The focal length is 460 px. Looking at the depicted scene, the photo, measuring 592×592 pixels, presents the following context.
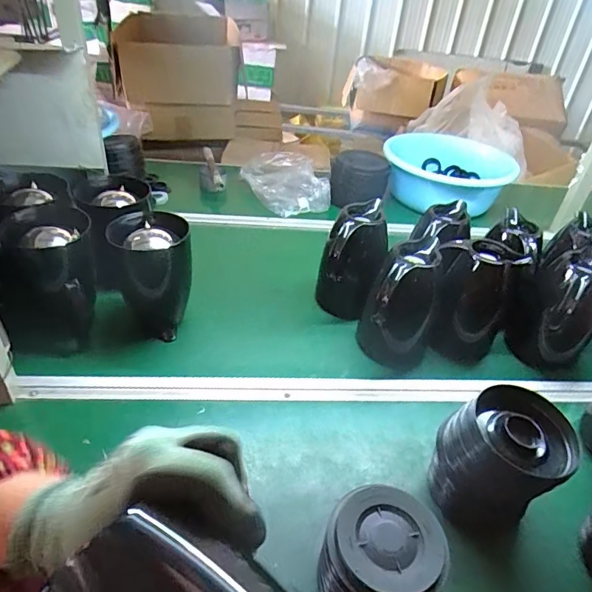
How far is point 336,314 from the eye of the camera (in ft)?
2.977

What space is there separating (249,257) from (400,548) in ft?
2.107

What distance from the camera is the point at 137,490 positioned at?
0.803 feet

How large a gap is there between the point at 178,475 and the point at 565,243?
0.899m

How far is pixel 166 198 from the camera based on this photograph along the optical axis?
1.222 metres

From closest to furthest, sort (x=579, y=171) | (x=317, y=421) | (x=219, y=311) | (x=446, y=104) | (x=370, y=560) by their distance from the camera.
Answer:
(x=370, y=560) → (x=317, y=421) → (x=219, y=311) → (x=579, y=171) → (x=446, y=104)

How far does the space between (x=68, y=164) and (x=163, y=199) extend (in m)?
0.245

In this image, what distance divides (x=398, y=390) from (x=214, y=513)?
560mm

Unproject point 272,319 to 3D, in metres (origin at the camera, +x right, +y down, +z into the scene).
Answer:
(-0.047, 0.048, 0.916)

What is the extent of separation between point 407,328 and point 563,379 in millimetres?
306

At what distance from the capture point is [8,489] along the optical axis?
28.2 cm

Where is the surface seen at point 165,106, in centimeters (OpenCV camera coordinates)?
(-50.5, -73.4, 177.1)

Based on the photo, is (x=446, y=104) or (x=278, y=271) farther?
(x=446, y=104)

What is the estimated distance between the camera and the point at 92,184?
0.886 metres

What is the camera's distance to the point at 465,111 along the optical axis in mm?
2105

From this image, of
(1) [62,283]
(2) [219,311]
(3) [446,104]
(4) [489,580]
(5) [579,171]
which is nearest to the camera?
(4) [489,580]

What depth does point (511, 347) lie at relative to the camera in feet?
2.782

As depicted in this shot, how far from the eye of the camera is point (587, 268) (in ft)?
2.584

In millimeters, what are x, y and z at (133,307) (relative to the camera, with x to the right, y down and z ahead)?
(-298, 21, 840)

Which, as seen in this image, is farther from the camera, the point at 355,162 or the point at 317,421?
the point at 355,162

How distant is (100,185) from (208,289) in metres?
0.290

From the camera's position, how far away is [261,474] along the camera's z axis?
2.029 ft

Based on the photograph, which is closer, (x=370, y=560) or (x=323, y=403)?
(x=370, y=560)
